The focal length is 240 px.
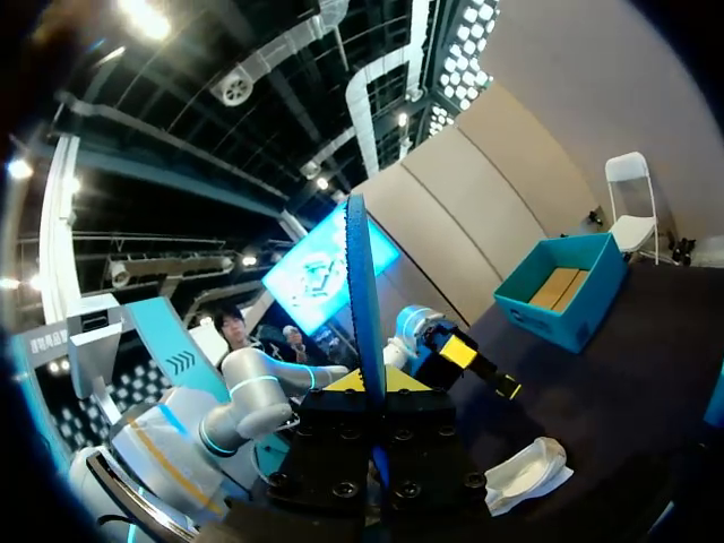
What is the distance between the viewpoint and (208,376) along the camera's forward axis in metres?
1.97

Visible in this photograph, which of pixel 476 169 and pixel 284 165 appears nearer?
pixel 476 169

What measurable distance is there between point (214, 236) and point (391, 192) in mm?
4310

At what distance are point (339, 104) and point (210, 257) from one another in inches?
176.07

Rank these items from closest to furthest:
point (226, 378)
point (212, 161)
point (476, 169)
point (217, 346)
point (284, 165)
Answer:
1. point (226, 378)
2. point (476, 169)
3. point (217, 346)
4. point (212, 161)
5. point (284, 165)

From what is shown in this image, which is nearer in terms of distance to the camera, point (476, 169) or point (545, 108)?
point (545, 108)

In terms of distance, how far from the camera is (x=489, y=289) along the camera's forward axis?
86.21 inches

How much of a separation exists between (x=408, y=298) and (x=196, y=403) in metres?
1.79

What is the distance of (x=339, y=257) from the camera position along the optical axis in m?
1.92

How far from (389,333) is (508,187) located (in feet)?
6.44

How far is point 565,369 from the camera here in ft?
1.34

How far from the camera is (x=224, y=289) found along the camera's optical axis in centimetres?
536.3

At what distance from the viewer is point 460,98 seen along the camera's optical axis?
3.96 m

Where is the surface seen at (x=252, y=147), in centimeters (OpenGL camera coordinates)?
(-246.0, 256.5, -369.1)

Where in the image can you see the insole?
(525, 476)

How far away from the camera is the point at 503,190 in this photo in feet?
7.10

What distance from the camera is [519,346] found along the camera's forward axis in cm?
62.5

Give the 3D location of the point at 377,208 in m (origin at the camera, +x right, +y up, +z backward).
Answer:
(-0.009, 0.609, -2.023)
